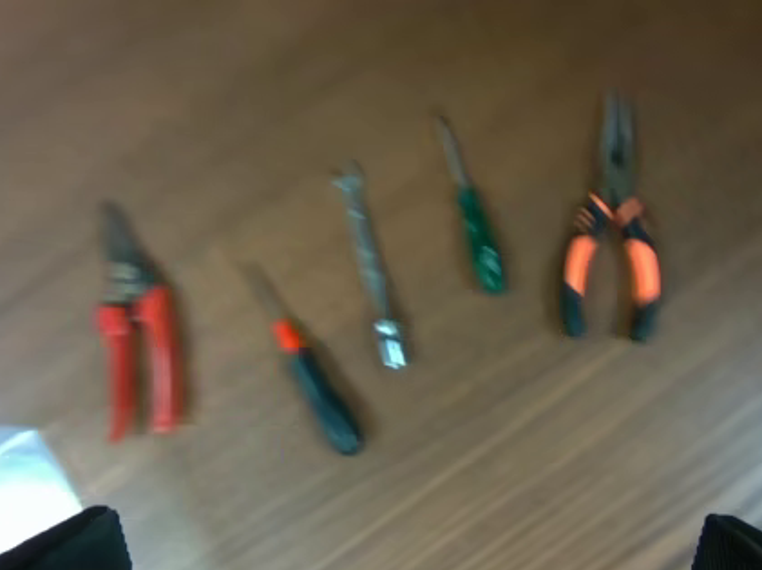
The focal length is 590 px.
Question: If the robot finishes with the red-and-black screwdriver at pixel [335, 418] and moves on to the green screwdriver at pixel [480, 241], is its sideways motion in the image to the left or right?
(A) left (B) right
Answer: (B) right

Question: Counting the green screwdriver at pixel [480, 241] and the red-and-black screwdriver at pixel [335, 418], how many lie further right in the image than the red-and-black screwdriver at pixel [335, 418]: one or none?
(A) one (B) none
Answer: (A) one

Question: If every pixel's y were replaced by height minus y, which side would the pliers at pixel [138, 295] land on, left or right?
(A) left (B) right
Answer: (A) left

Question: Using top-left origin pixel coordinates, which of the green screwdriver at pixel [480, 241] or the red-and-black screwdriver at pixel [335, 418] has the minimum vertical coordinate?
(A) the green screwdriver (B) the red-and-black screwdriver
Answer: (A) the green screwdriver

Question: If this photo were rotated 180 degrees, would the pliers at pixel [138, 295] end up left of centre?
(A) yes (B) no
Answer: (B) no

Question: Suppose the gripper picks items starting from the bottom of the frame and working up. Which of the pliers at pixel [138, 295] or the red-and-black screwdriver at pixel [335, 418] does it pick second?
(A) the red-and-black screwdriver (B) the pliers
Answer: (B) the pliers

